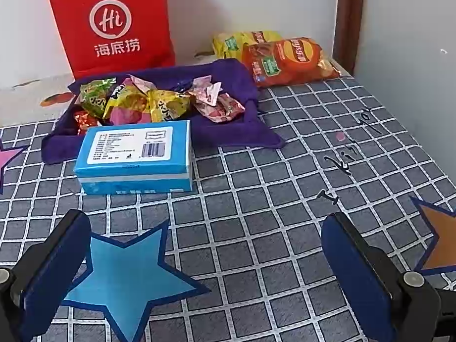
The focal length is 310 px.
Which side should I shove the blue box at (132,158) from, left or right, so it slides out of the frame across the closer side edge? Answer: Right
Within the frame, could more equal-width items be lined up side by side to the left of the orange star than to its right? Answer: Yes
